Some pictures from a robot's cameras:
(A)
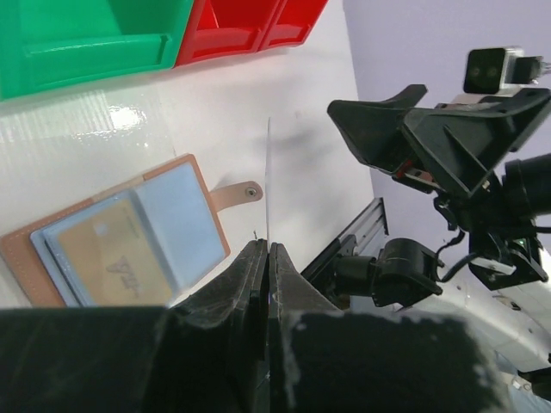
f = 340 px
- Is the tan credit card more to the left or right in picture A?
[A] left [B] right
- A
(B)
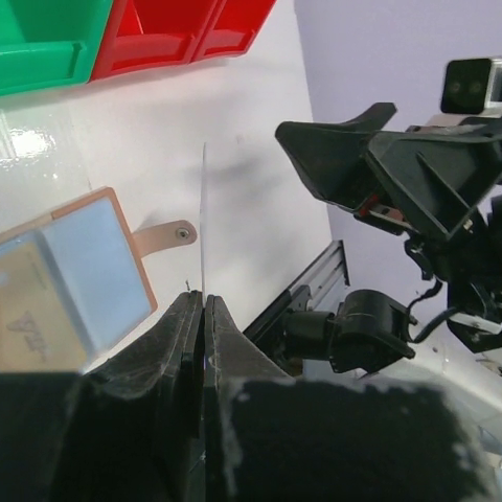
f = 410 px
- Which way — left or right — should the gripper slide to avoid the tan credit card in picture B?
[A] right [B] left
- A
